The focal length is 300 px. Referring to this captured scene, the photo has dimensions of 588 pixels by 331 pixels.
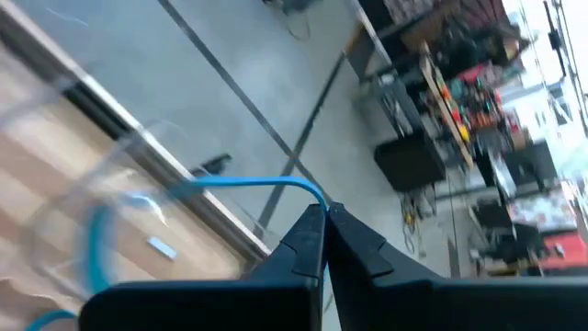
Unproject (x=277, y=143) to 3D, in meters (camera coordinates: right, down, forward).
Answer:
(-0.147, -0.151, 2.054)

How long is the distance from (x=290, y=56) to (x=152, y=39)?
1.29m

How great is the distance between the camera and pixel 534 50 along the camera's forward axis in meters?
3.27

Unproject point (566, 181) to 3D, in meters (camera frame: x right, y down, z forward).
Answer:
(3.311, 0.195, 3.658)

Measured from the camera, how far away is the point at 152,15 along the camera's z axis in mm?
1565

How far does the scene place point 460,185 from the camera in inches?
156.17

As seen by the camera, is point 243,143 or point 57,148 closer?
point 57,148

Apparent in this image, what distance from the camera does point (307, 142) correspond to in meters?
2.35

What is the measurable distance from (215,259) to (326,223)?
1.201 feet

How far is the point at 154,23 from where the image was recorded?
155.9cm

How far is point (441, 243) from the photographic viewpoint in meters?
4.07

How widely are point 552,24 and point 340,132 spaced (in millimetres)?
2608

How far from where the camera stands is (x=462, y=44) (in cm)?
320.9

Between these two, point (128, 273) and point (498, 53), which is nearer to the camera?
point (128, 273)

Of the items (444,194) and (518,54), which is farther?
(444,194)

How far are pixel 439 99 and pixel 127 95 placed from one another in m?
2.78

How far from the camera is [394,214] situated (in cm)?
327.1
